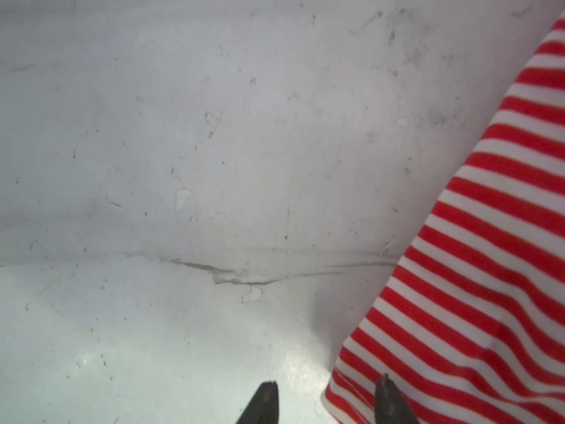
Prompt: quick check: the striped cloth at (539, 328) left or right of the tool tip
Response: right

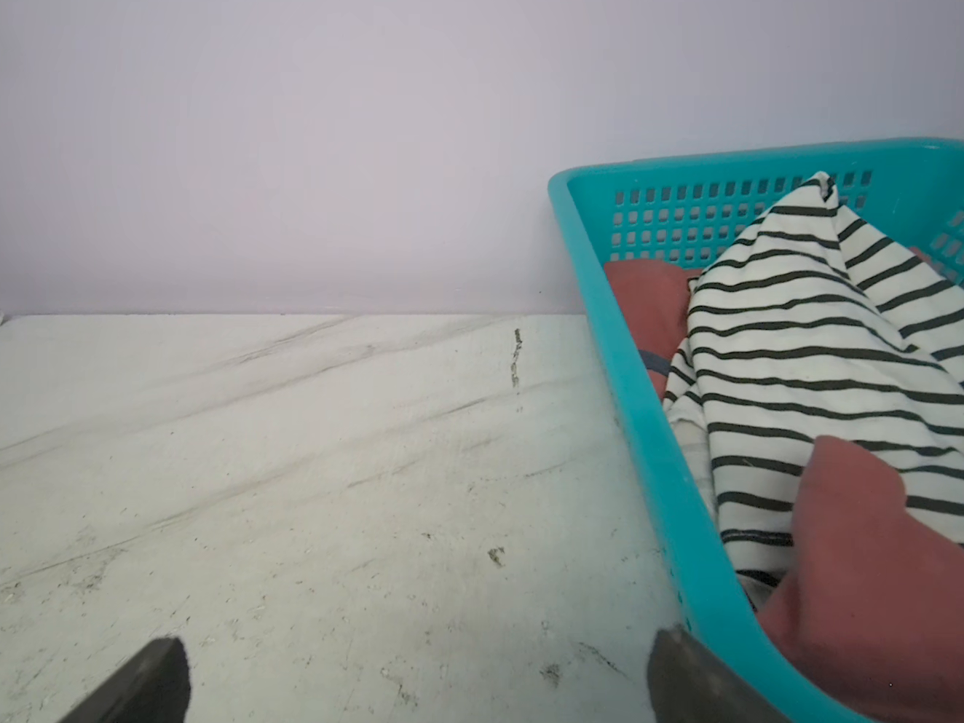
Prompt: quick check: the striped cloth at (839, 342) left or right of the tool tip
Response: right

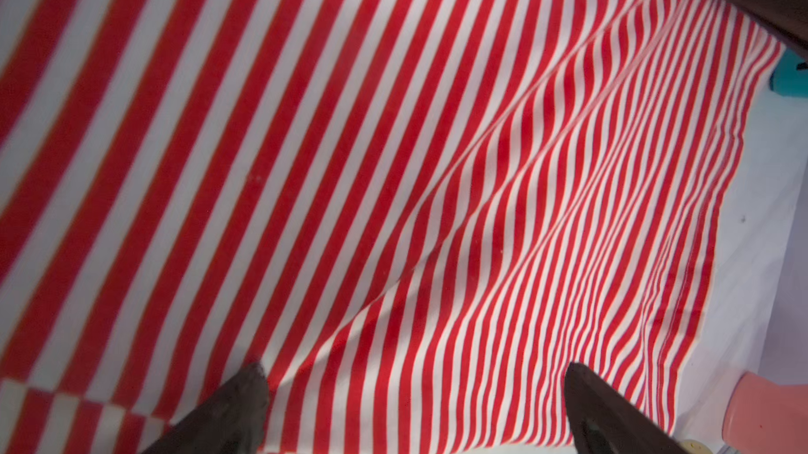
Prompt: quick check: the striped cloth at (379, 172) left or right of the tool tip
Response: left

